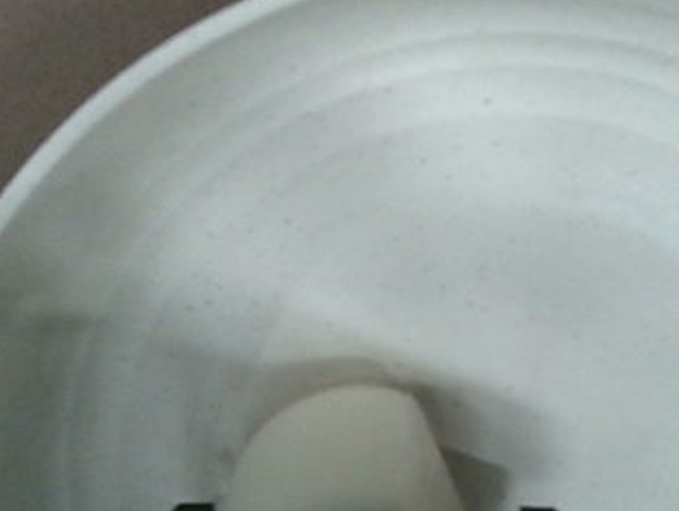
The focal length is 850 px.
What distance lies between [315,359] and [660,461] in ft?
0.22

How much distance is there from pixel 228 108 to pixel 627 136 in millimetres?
62

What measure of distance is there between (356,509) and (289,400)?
3.1cm

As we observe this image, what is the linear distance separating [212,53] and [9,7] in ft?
0.13

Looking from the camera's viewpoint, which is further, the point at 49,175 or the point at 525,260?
the point at 525,260

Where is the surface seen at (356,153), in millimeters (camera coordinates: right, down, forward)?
(3, -16, 134)

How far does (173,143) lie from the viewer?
12.8 centimetres

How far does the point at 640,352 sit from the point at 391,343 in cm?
4.4

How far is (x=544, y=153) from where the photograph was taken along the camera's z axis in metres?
0.13

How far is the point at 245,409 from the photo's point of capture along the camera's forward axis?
152 mm

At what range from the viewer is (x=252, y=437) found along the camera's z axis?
15.3 centimetres

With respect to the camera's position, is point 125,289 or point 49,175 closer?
point 49,175

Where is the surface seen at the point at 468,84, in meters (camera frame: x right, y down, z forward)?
(0.020, -0.026, 0.130)

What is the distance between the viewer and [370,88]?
13.1 cm

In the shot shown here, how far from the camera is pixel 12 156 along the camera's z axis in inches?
5.73

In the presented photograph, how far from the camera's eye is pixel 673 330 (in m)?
0.14

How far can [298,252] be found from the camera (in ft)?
0.46

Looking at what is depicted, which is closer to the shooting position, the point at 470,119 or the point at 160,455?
the point at 470,119

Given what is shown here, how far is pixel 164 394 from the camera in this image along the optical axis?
149 mm

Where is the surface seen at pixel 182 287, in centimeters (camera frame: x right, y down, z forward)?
(-2.5, 0.5, 14.1)

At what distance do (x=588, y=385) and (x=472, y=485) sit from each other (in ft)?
0.09
